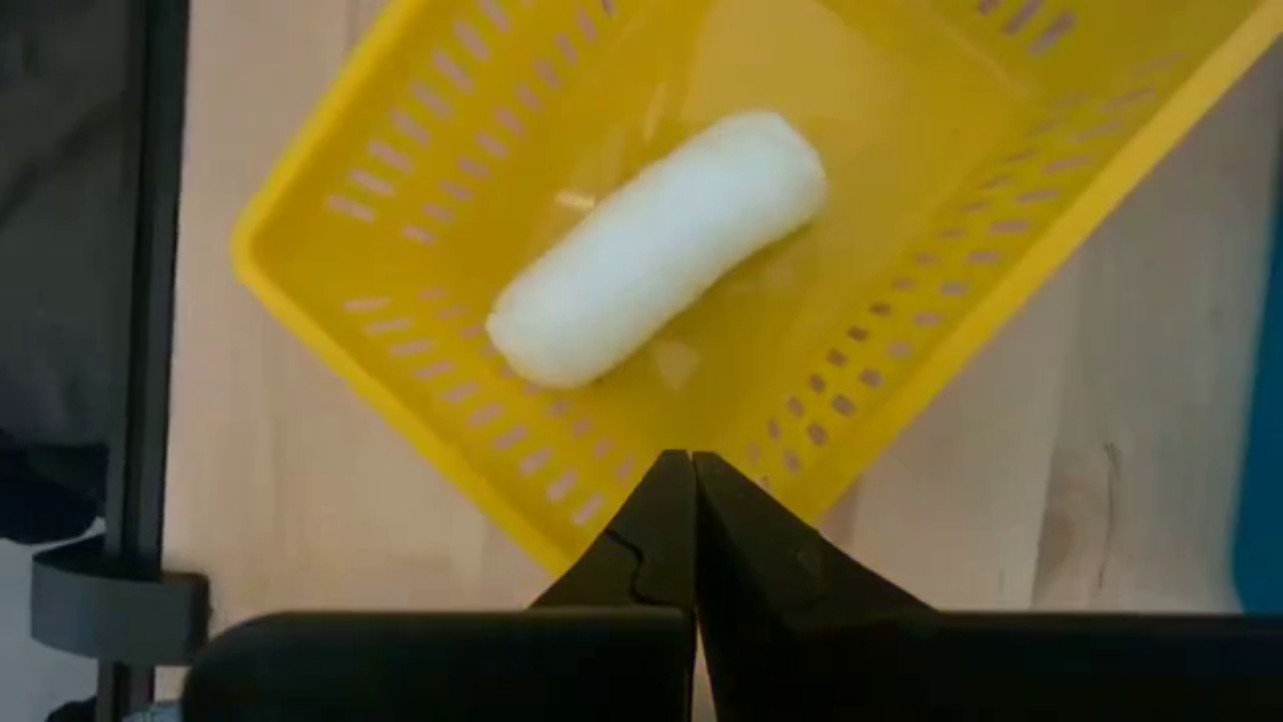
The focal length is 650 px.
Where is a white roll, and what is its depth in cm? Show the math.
Pixel: (732, 191)
Opposite edges: (615, 194), (694, 299)
Apparent size = √((694 - 615)² + (299 - 194)²) = 131 px
Actual size ≈ 2.9 cm
Distance from the camera = focal length × actual size / apparent size = 650 × 2.9 / 131 = 14.4 cm
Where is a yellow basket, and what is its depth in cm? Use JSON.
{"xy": [991, 111], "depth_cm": 14.9}
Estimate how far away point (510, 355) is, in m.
0.145
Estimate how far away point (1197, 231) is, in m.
0.144
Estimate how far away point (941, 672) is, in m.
0.037
